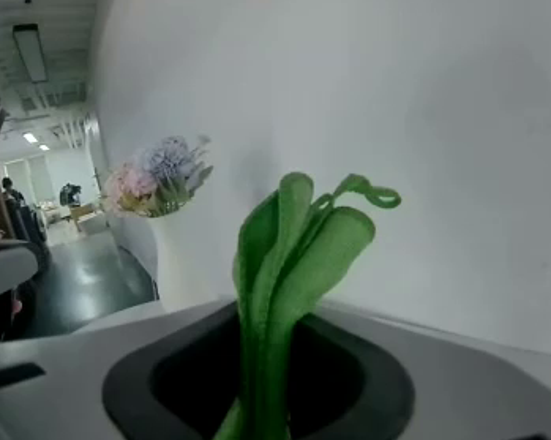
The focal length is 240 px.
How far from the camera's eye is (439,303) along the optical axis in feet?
0.94

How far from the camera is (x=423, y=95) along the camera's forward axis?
216mm

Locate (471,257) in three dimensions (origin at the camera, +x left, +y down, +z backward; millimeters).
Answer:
(-230, 51, -239)

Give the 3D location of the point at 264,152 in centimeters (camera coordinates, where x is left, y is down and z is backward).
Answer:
(2.1, -12.7, -43.2)

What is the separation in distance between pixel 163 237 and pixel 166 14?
677 mm

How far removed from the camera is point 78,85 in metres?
2.55

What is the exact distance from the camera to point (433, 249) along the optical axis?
0.27 metres

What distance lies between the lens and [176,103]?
2.076ft

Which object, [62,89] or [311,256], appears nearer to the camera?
[311,256]

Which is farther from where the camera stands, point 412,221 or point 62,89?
point 62,89

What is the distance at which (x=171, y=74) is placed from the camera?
1.977 ft

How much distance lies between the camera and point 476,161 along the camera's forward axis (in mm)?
204

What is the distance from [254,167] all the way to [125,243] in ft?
10.31

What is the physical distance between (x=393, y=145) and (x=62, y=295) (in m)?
2.90

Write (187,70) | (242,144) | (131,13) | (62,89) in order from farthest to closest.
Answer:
(62,89) → (131,13) → (187,70) → (242,144)

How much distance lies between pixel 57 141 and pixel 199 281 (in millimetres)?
4741

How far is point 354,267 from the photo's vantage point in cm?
37.2

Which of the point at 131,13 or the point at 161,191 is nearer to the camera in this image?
the point at 161,191

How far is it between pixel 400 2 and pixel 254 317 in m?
0.33

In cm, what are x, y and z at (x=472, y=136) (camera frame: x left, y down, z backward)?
(-20.6, -8.0, -19.7)

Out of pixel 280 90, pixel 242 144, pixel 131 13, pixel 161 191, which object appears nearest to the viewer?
pixel 161 191

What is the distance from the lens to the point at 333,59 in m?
0.27

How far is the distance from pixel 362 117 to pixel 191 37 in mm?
494
